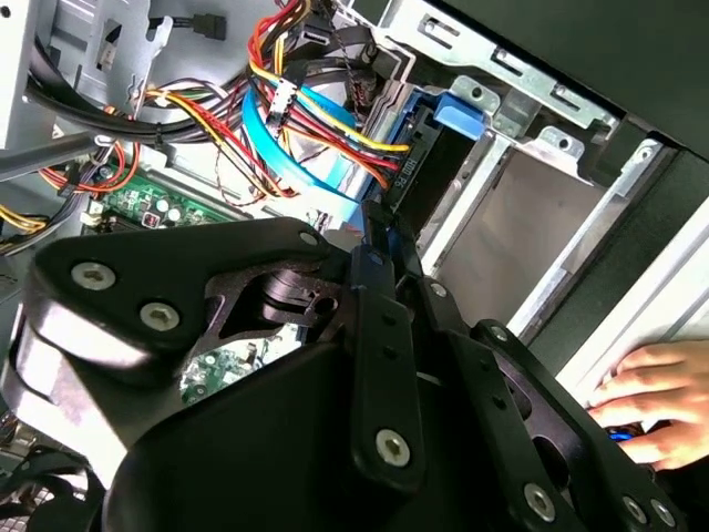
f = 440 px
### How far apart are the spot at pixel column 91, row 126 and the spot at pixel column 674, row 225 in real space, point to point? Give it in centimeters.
Around 26.2 cm.

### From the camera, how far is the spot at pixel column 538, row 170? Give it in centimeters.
Around 24.3 cm.

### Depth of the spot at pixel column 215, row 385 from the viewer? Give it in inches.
Around 14.6 in.

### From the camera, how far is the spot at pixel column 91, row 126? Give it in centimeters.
Around 22.4 cm.

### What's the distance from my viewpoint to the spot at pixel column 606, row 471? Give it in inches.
Around 3.3 in.

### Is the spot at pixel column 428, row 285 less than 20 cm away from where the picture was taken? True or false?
True.

